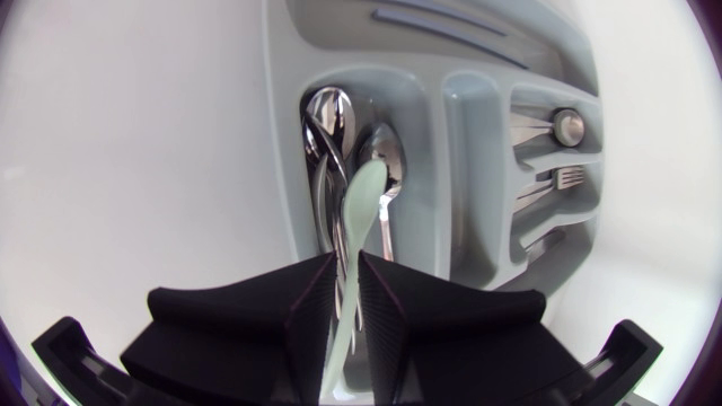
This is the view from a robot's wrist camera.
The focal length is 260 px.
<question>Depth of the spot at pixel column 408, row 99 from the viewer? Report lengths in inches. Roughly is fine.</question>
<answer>4 in</answer>
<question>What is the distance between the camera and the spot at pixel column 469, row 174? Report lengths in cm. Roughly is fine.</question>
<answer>15 cm</answer>
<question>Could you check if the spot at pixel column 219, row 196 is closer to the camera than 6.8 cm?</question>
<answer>Nope</answer>
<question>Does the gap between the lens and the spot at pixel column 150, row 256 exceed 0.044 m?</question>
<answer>Yep</answer>
